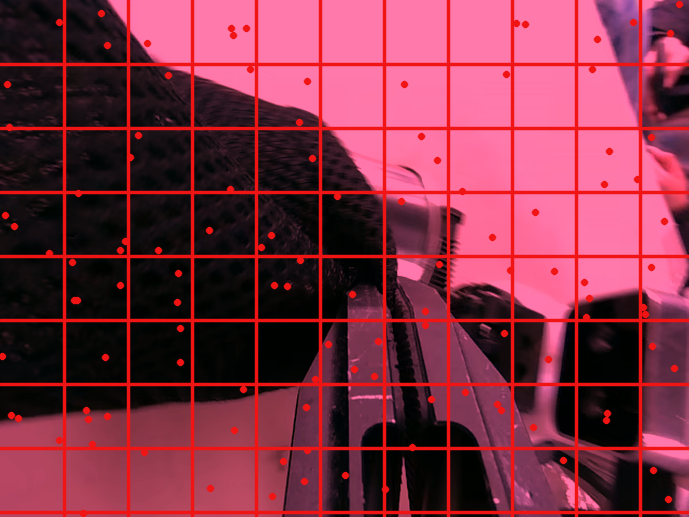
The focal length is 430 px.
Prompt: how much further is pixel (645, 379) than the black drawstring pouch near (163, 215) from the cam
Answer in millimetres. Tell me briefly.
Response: Looks like 34 millimeters.

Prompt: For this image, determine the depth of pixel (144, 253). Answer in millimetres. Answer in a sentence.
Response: It's roughly 61 millimeters from the lens.

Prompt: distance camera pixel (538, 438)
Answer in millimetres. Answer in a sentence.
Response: It's roughly 144 millimeters from the lens.

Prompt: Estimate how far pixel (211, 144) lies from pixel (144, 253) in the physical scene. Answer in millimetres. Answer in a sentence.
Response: They're about 20 millimeters apart.

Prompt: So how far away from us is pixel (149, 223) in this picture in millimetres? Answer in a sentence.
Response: The depth is 61 millimeters.

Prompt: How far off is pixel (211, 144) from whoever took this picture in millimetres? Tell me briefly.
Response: Close to 67 millimeters.

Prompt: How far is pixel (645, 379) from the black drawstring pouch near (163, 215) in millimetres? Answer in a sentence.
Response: It comes to 106 millimeters.

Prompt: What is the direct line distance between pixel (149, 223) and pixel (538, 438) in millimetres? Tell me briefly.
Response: 142 millimeters or so.

